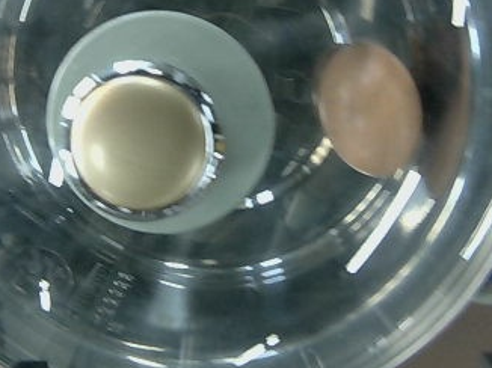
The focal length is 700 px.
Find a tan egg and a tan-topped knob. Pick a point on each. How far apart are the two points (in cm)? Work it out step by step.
Tan egg: at (369, 98), depth: about 28.7 cm
Tan-topped knob: at (139, 130), depth: about 18.6 cm
Difference in the image plane: about 8.4 cm
Depth difference = 28.7 - 18.6 = 10.1 cm
Straight-line distance = sqrt(difference in the image plane^2 + depth difference^2) = sqrt(8.4^2 + 10.1^2) = 13.1 cm
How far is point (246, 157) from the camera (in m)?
0.207
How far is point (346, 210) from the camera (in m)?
0.317
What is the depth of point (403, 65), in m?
0.295
